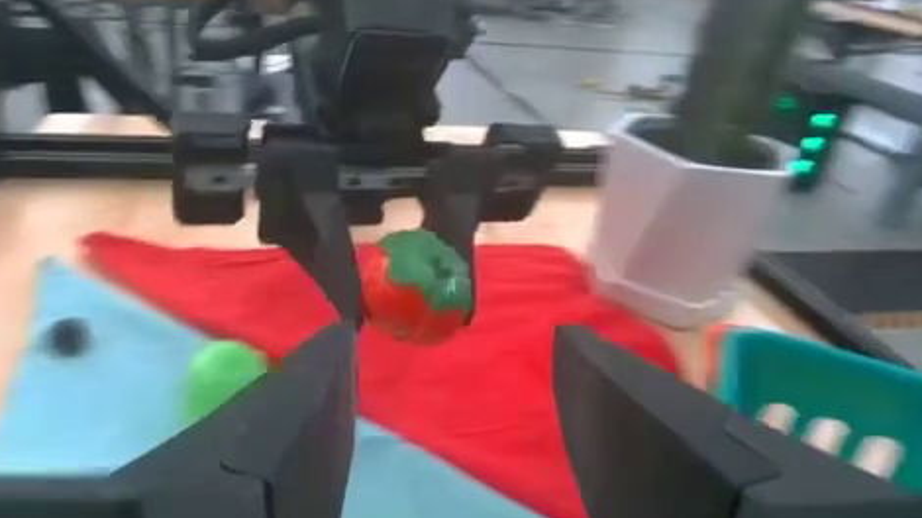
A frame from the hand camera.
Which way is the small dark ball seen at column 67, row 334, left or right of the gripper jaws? left
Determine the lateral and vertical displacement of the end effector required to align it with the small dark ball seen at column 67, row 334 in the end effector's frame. left by 8.9 inches, down by 5.6 inches
